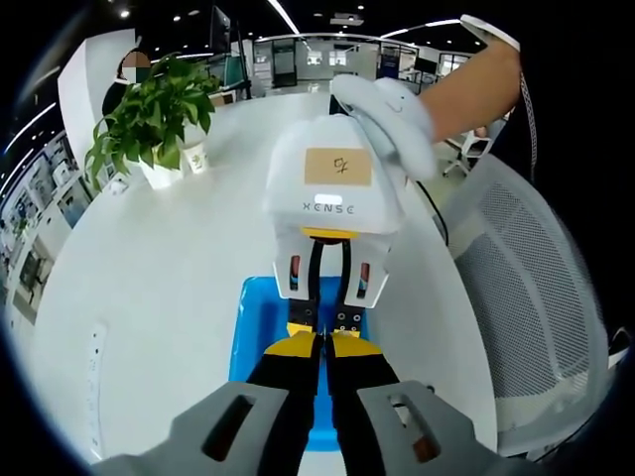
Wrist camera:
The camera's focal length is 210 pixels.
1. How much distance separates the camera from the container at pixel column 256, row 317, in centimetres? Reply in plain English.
From the viewpoint of this photo, the container at pixel column 256, row 317 is 21.6 cm away.
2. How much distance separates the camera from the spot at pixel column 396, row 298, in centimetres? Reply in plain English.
From the viewpoint of this photo, the spot at pixel column 396, row 298 is 24.5 cm away.
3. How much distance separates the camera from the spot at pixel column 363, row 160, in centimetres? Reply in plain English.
From the viewpoint of this photo, the spot at pixel column 363, row 160 is 7.5 cm away.
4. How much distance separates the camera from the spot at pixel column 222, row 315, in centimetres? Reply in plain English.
From the viewpoint of this photo, the spot at pixel column 222, row 315 is 22.9 cm away.
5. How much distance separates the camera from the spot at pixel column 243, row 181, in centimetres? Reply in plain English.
From the viewpoint of this photo, the spot at pixel column 243, row 181 is 42.6 cm away.
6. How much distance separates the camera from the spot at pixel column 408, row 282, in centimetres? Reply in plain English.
From the viewpoint of this photo, the spot at pixel column 408, row 282 is 26.1 cm away.
